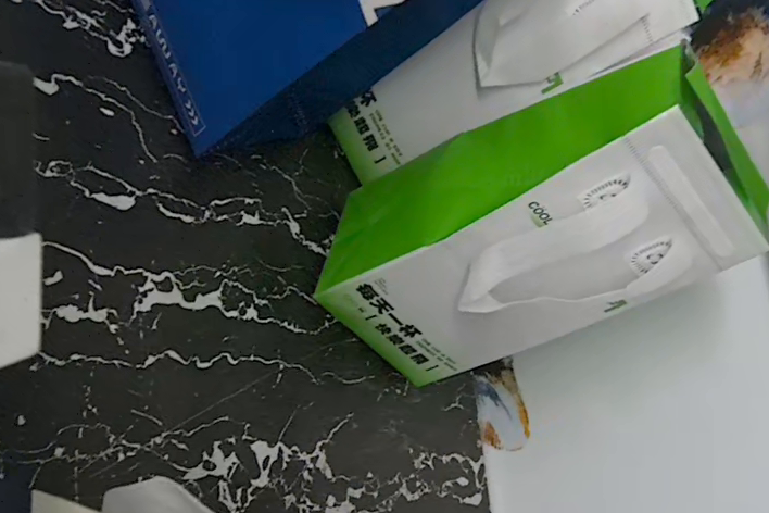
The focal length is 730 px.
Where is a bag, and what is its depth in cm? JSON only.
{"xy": [578, 208], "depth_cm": 40.1}
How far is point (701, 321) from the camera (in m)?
0.54
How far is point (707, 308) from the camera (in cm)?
53.9
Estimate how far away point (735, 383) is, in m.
0.52
